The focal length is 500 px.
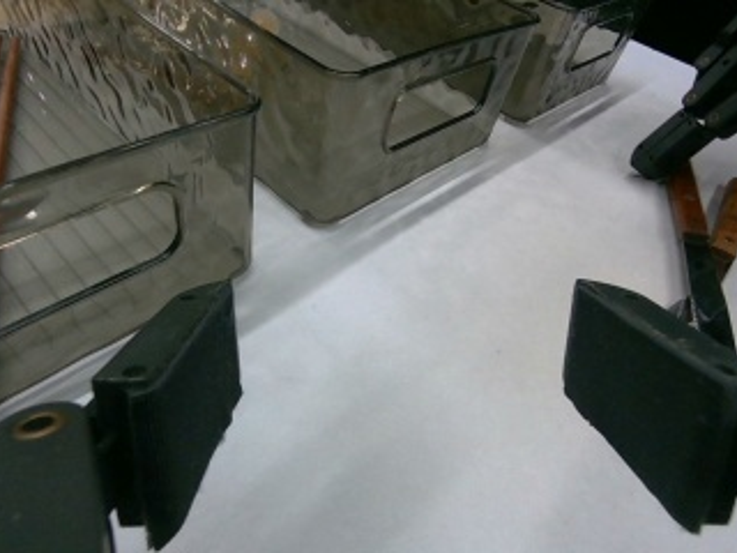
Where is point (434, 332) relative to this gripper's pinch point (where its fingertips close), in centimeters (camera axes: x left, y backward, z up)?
(-1.8, -9.1, -1.6)

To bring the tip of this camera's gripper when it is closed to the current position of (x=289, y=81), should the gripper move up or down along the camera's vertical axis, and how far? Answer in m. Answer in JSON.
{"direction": "up", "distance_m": 0.085}

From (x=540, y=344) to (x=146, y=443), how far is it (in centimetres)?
17.6

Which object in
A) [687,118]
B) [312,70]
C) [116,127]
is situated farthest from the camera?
[687,118]

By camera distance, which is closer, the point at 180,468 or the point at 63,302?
the point at 180,468

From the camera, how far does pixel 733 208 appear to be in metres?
0.292

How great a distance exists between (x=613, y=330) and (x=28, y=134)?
0.892 ft

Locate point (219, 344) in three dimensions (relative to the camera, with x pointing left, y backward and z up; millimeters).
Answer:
(26, -88, -12)

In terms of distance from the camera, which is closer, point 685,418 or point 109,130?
point 685,418

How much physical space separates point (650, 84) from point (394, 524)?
17.46 inches

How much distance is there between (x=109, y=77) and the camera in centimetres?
23.3

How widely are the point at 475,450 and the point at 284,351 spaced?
3.01 inches

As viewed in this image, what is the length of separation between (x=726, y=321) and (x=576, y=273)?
0.217 ft

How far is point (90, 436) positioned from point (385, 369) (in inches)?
5.30

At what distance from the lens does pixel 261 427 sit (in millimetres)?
165

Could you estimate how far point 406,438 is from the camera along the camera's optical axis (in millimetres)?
171

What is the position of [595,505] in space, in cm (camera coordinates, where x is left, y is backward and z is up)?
(-7.5, -16.5, -7.6)

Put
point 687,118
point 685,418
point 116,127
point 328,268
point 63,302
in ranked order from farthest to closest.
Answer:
point 687,118 → point 116,127 → point 328,268 → point 63,302 → point 685,418

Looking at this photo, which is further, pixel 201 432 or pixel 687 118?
pixel 687 118

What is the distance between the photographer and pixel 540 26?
0.982 feet

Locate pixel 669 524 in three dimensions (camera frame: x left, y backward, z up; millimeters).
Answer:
(-99, -165, -82)

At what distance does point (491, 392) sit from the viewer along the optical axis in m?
0.189

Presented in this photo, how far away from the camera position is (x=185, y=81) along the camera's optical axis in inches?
7.31

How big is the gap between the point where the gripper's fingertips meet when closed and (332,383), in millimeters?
77

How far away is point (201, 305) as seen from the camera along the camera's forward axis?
87mm

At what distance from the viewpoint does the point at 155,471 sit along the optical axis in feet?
0.220

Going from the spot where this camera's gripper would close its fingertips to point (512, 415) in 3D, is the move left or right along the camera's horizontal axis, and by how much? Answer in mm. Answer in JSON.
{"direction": "right", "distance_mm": 44}
